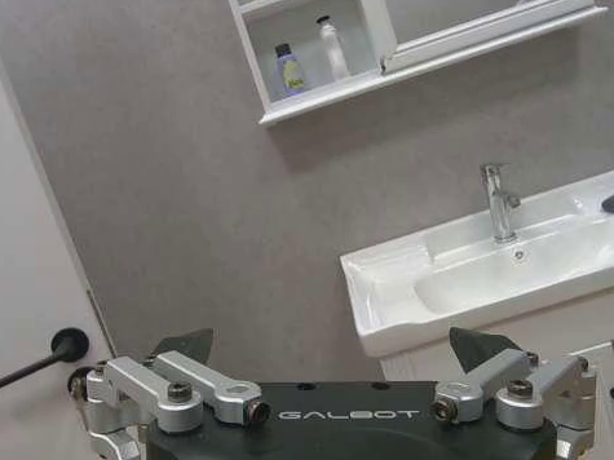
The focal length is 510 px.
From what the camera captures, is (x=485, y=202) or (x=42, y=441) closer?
(x=42, y=441)

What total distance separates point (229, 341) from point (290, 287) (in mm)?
157

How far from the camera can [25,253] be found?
1.826 feet

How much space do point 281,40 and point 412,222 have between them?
403 mm

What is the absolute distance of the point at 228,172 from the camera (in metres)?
0.914

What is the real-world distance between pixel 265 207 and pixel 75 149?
1.157ft

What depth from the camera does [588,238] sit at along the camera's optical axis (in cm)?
86.7

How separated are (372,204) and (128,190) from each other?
0.444 meters

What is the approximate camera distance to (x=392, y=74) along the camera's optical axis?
0.816 meters

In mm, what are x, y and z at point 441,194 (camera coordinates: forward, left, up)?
(936, -248, 66)

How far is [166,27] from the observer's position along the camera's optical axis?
86.5 centimetres

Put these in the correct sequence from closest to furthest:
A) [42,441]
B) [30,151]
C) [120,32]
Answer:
[30,151], [42,441], [120,32]

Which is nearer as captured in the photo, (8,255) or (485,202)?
(8,255)

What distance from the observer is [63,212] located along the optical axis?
81.9cm

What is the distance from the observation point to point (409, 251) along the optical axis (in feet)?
3.044

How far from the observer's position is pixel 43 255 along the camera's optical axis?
560 millimetres

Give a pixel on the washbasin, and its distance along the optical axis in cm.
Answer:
[511,279], 85.9 cm

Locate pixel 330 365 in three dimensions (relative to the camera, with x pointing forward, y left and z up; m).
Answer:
(0.985, -0.045, -0.260)
